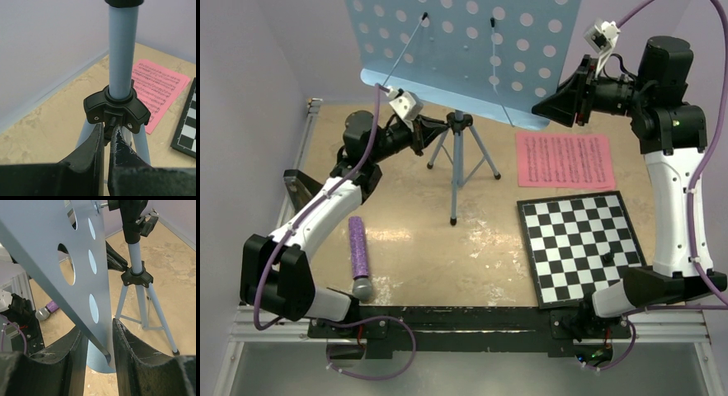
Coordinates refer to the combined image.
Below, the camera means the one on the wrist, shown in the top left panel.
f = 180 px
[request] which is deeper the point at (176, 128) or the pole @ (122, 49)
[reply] The point at (176, 128) sits farther back.
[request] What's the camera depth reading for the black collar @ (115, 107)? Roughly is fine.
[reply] Estimated at 15 centimeters.
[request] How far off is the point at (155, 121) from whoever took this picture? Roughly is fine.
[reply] About 51 centimeters.
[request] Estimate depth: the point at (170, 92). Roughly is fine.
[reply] It's 59 centimeters away.
